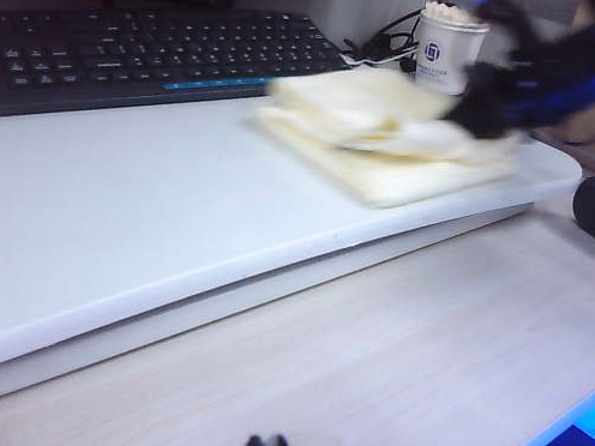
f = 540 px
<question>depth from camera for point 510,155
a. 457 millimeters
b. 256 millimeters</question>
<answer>a. 457 millimeters</answer>
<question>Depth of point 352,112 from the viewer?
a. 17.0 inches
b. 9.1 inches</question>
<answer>a. 17.0 inches</answer>
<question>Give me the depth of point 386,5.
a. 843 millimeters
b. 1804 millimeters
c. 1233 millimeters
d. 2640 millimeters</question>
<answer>a. 843 millimeters</answer>
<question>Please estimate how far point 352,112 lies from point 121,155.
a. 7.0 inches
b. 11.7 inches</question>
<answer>a. 7.0 inches</answer>
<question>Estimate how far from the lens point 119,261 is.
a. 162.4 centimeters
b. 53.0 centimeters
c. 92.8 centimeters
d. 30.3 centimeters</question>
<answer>d. 30.3 centimeters</answer>
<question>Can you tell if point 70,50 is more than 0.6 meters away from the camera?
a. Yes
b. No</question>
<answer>b. No</answer>
